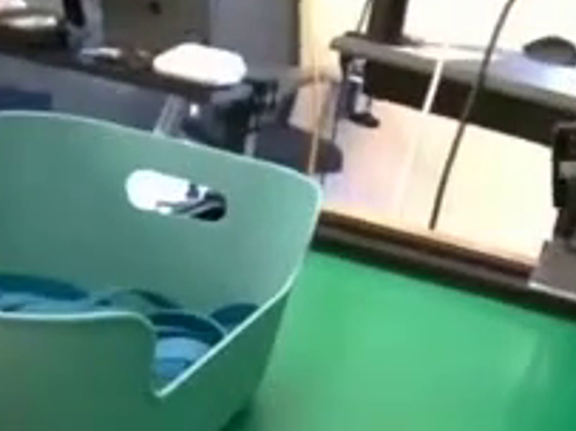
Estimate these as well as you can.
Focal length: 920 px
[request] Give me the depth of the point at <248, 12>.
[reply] Around 280.8 centimetres.
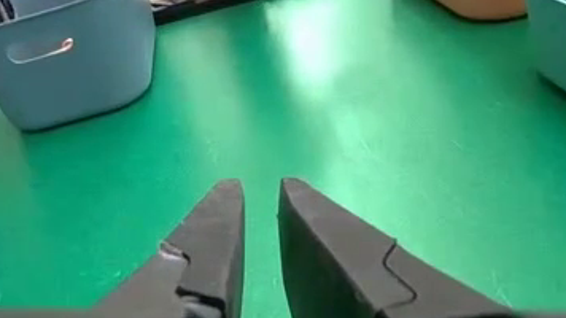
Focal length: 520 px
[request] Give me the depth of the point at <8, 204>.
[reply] Around 37.3 centimetres.
